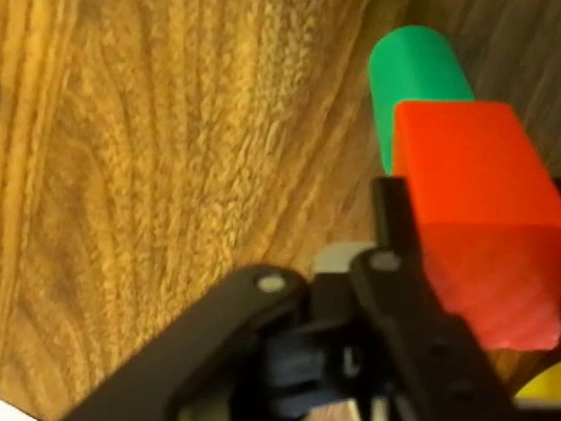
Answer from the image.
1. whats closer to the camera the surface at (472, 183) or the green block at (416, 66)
The surface at (472, 183)
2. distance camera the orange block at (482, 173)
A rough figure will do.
0.15 m
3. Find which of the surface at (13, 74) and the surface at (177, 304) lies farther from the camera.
The surface at (177, 304)
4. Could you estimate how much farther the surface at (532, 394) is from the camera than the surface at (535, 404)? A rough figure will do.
0.21 m
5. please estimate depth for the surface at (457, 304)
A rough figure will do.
0.14 m
